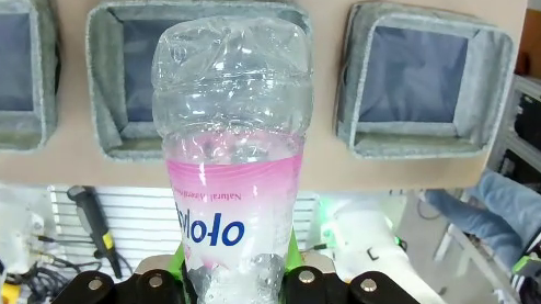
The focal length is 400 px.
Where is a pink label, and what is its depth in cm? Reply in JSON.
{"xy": [233, 207], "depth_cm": 10.1}
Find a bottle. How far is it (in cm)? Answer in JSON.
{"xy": [231, 76], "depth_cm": 9.9}
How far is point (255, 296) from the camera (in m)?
0.109
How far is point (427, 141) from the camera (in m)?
0.617
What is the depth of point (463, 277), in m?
2.179
